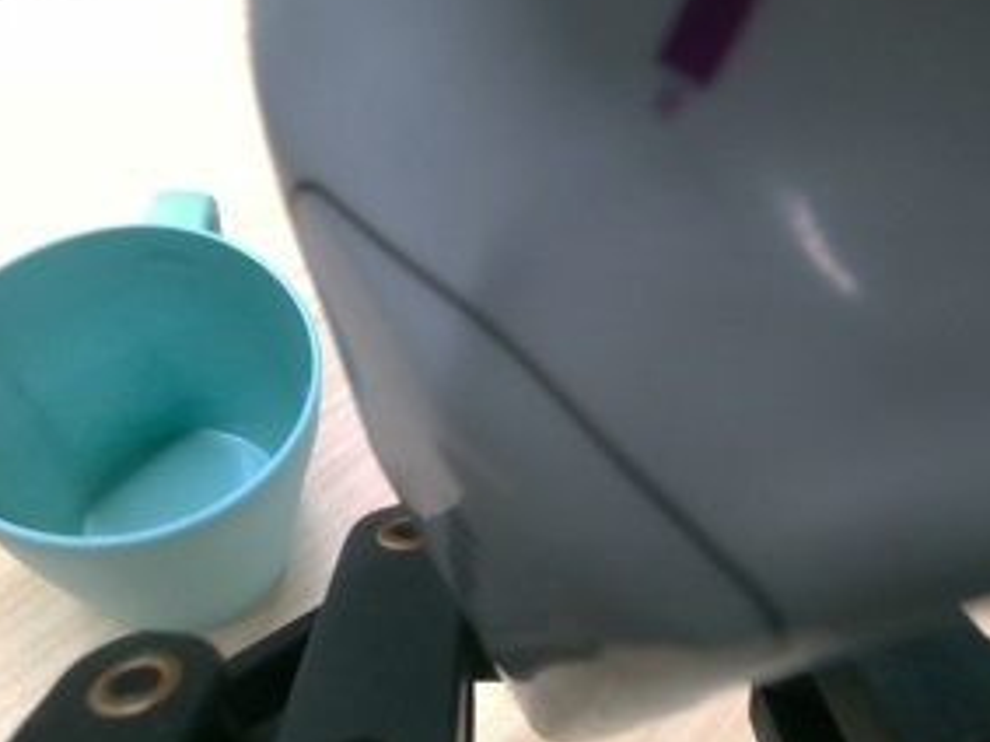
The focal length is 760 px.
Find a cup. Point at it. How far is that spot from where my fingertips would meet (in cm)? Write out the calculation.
Where the fingertips would meet: at (576, 407), depth ≈ 11.2 cm
Cup: at (117, 418), depth ≈ 23.8 cm
Forward = object depth − fingertip depth = 23.8 − 11.2 = 12.6 cm
Right of the fingertips ≈ -13.3 cm
Down from the fingertips ≈ 1.1 cm
Straight-line distance = √(forward² + right² + down²) = √(12.6² + (-13.3)² + 1.1²) = 18.4 cm
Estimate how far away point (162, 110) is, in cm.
35.8
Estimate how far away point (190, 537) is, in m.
0.159
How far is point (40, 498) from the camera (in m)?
0.217
